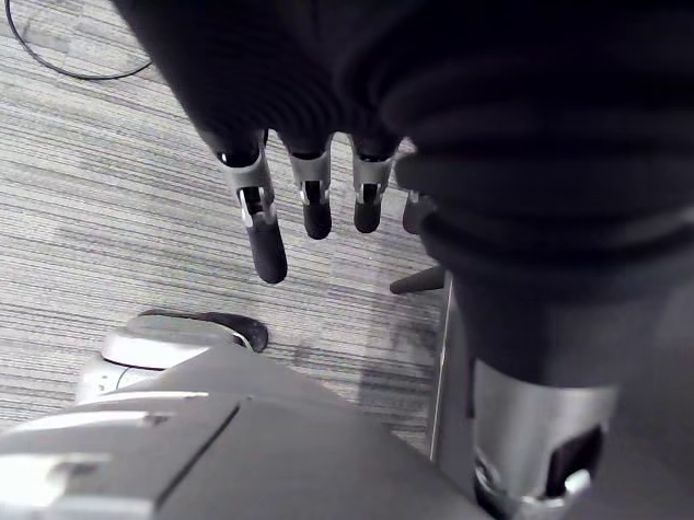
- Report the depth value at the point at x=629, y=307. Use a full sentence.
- The picture puts the point at x=629, y=307 at a depth of 0.039 m.
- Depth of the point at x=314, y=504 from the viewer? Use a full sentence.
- The point at x=314, y=504 is at a depth of 0.067 m.
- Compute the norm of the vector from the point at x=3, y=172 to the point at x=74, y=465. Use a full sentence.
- Going straight from the point at x=3, y=172 to the point at x=74, y=465 covers 0.600 m.
